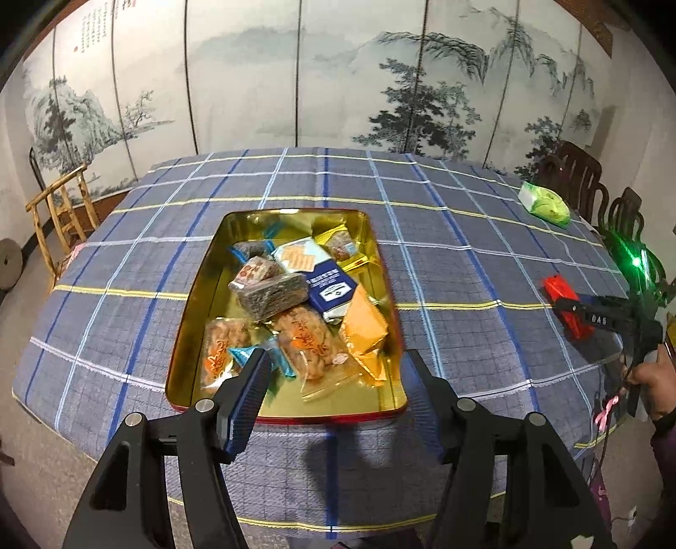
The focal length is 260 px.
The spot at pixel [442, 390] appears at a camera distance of 8.1 cm.
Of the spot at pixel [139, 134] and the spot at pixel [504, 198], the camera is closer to the spot at pixel [504, 198].
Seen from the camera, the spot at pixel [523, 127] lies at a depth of 93.0 cm.
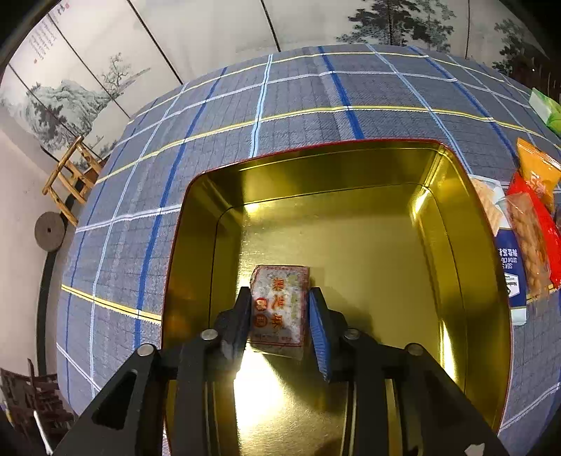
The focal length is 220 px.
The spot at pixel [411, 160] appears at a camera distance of 11.7 cm.
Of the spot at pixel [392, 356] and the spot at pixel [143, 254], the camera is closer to the spot at pixel [392, 356].
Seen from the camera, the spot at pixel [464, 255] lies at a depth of 9.8 cm.
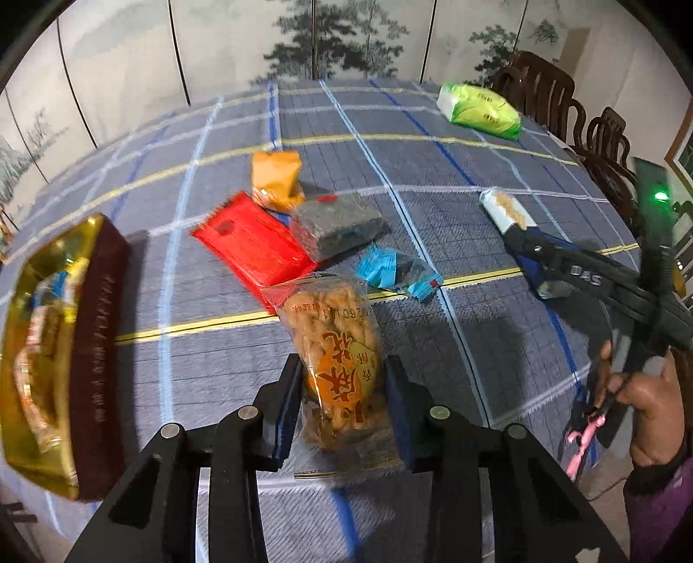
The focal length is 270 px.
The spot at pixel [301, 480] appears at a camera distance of 12.5 cm.
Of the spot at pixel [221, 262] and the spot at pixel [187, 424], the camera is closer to the spot at pixel [187, 424].
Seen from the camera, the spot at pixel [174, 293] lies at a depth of 17.9 cm.
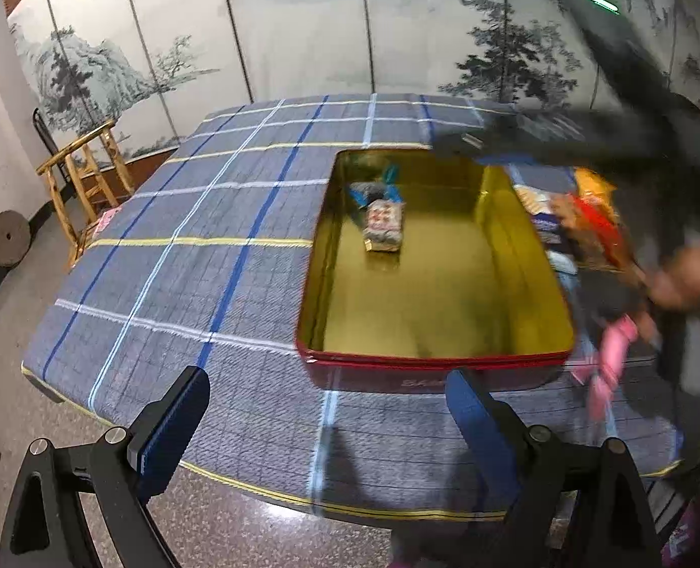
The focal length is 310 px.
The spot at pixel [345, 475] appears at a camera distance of 16.4 cm.
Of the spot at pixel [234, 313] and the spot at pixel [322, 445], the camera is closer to the spot at pixel [322, 445].
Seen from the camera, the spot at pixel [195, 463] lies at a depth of 16.9 cm.
